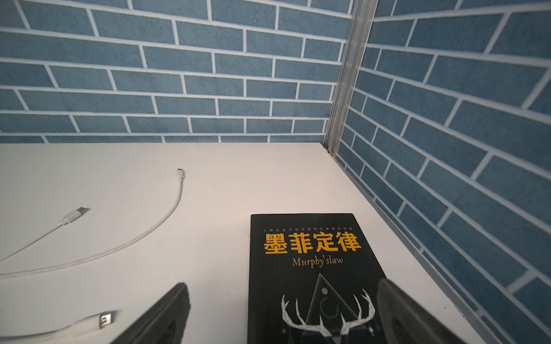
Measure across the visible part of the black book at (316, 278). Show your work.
Actual size ≈ 14.5 cm
Edge pixels: (248, 278), (381, 278)
Size in the image = 381 - 248 = 133 px
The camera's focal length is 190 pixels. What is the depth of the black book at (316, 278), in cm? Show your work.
Distance = focal length * actual size / size in the image = 190 * 14.5 / 133 = 20.7 cm
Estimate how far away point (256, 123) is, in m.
0.488
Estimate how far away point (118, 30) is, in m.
0.343
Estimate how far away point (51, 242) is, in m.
0.217
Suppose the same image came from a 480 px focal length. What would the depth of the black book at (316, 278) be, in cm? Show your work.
Distance = focal length * actual size / size in the image = 480 * 14.5 / 133 = 52.3 cm
